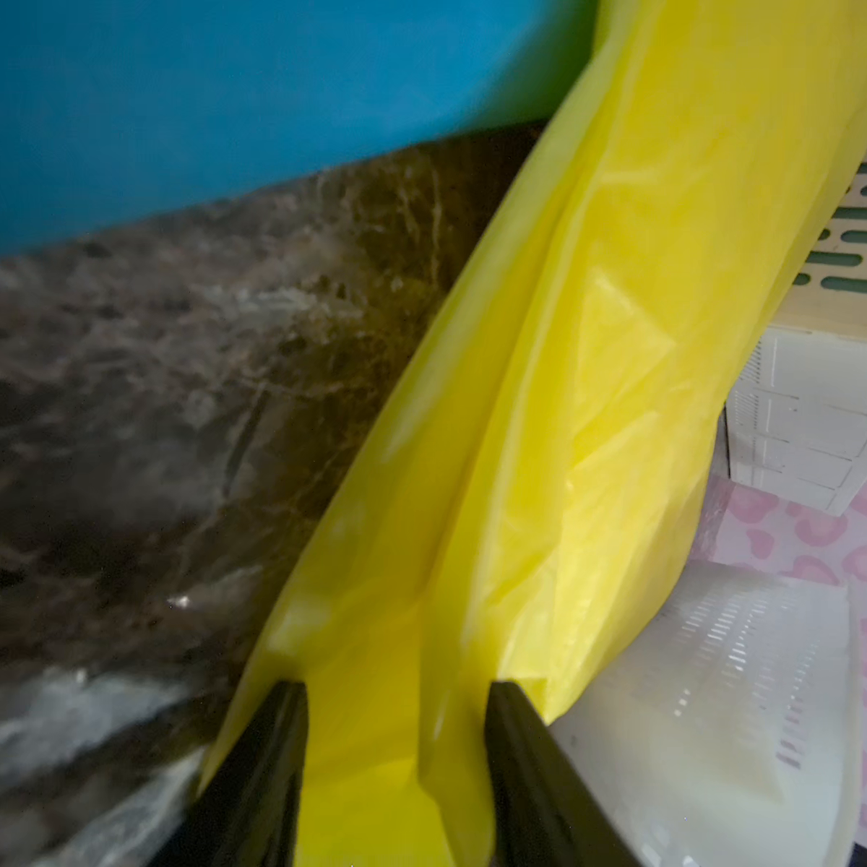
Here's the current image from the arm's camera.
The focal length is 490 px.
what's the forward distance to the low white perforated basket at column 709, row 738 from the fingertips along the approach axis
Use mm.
75 mm
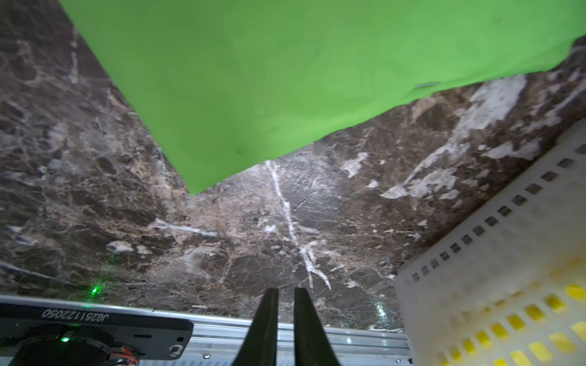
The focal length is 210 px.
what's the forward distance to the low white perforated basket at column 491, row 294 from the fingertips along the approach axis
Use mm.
30 mm
